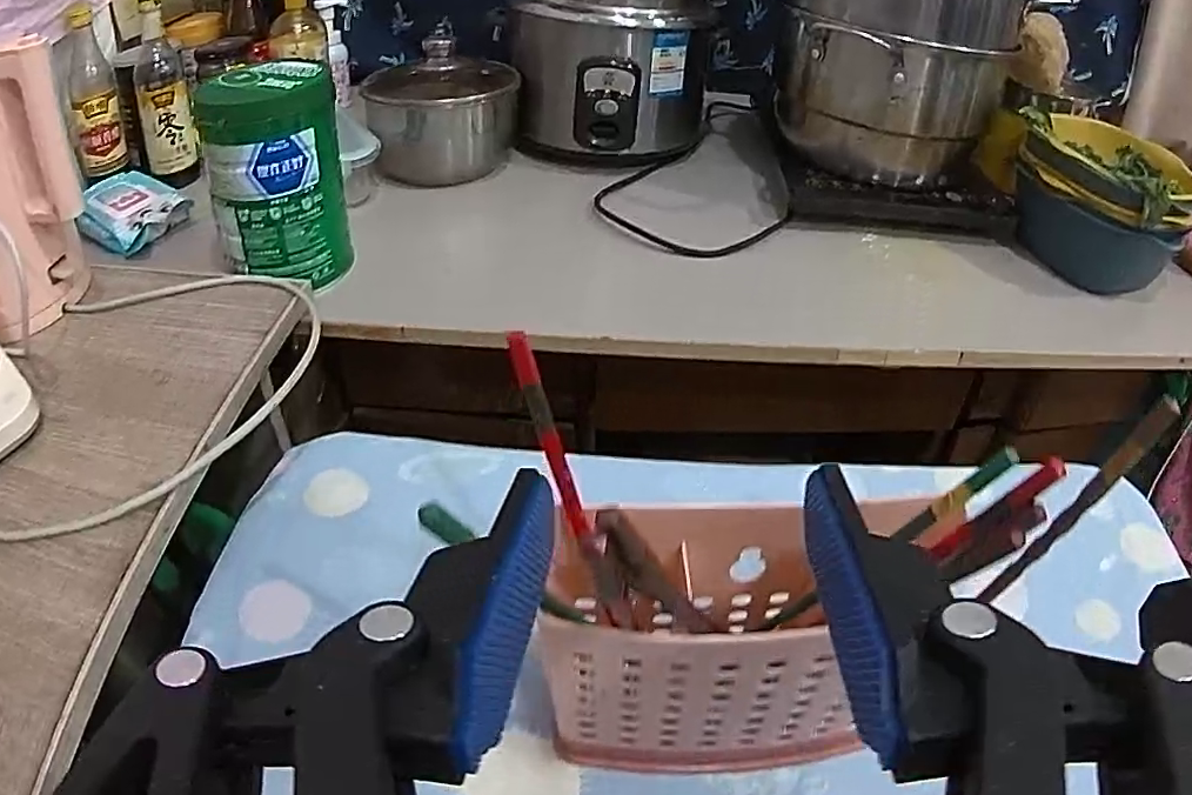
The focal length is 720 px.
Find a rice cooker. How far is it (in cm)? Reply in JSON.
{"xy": [616, 61], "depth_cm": 76.1}
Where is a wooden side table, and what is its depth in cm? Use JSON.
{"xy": [87, 473], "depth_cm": 34.1}
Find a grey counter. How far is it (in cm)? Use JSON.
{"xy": [792, 285], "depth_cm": 66.5}
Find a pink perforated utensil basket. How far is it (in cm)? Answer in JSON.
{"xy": [698, 690], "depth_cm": 26.5}
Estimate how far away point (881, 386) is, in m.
0.750
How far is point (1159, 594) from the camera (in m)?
0.117
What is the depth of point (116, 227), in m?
0.588
